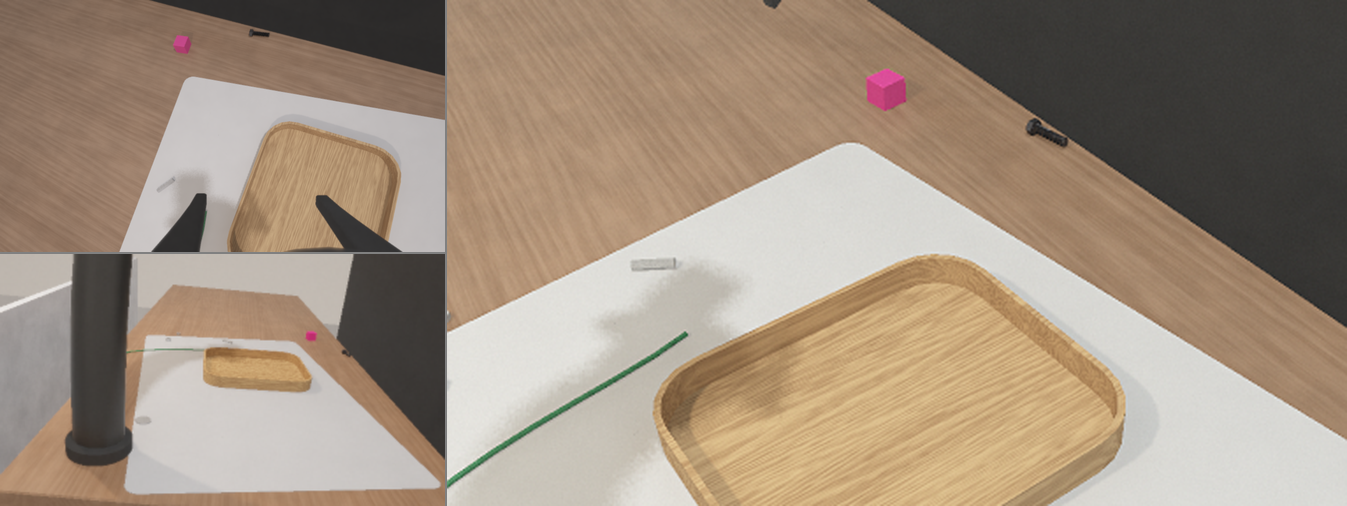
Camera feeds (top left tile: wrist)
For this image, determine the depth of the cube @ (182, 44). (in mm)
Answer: 533 mm.
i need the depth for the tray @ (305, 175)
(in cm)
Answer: 42.4 cm.
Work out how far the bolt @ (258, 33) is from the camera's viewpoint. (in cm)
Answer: 52.9 cm.
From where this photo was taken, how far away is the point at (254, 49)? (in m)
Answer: 0.528 m.
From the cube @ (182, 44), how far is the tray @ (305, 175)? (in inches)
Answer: 12.7 in.
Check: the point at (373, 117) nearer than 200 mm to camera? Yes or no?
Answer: No.
